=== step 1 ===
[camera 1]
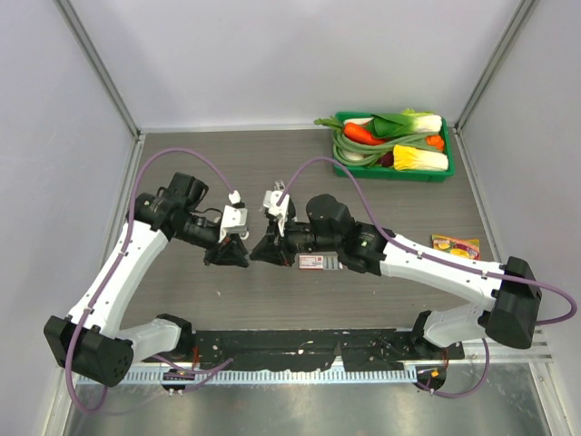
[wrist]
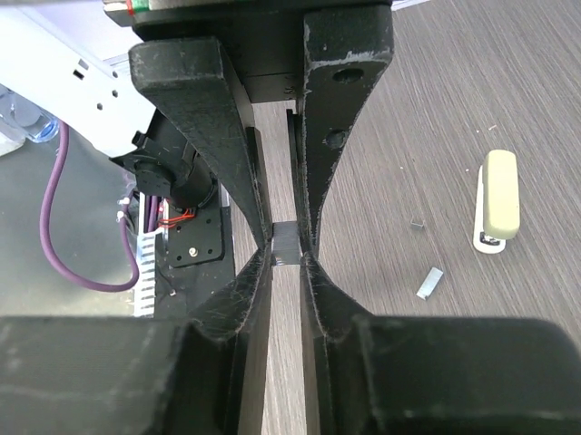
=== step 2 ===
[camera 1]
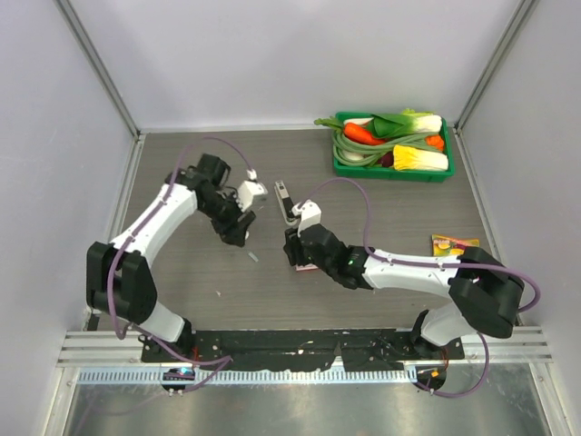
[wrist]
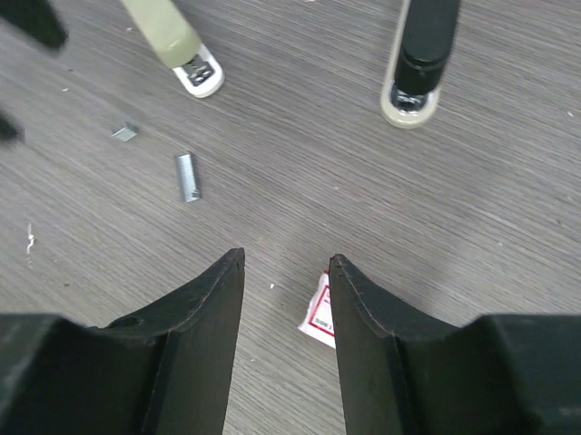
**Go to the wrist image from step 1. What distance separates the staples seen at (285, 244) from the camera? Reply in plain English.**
Seen from the camera, the staples seen at (285, 244) lies at a depth of 6.0 in.

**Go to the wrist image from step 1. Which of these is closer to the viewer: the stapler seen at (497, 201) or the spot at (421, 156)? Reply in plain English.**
Comparing how far the stapler seen at (497, 201) and the spot at (421, 156) are from the camera, the nearer is the stapler seen at (497, 201).

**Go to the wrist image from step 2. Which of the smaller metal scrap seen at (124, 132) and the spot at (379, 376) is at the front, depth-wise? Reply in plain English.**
Comparing the smaller metal scrap seen at (124, 132) with the spot at (379, 376), the nearer to the camera is the spot at (379, 376).

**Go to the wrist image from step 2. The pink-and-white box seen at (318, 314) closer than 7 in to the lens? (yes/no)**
no

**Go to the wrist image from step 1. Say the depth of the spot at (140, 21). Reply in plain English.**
The spot at (140, 21) is at a depth of 3.1 in.

